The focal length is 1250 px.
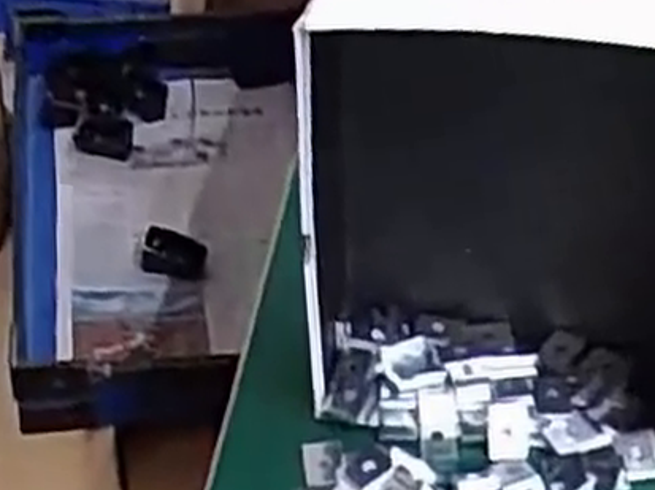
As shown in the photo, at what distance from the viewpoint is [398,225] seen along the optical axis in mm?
684

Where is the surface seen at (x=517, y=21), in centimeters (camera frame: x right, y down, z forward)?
(8.2, -9.6, 54.2)

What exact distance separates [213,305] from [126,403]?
21.5cm

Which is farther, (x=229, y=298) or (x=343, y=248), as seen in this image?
(x=229, y=298)

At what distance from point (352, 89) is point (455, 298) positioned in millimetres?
181

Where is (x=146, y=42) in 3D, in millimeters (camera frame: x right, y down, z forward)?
(-227, -255, 1565)

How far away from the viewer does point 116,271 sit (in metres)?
1.304

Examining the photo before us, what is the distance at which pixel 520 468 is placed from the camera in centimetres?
64.4

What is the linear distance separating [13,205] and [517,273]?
899 mm

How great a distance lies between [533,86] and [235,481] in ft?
0.819

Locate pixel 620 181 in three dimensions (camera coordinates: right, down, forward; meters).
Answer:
(0.144, -0.031, 0.620)

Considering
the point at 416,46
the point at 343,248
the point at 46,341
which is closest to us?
the point at 416,46

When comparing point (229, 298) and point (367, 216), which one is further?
point (229, 298)

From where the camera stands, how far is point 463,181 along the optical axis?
64.5 centimetres

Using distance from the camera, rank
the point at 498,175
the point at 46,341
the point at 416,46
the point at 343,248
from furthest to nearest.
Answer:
the point at 46,341 → the point at 343,248 → the point at 498,175 → the point at 416,46

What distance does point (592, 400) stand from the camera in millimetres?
675

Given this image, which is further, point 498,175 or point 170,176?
point 170,176

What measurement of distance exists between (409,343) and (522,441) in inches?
3.37

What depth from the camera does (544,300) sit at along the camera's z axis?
2.334 feet

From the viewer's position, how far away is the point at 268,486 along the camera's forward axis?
642 millimetres

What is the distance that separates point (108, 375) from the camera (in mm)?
1118

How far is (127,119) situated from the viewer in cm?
147.4

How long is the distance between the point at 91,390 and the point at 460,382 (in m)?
0.524
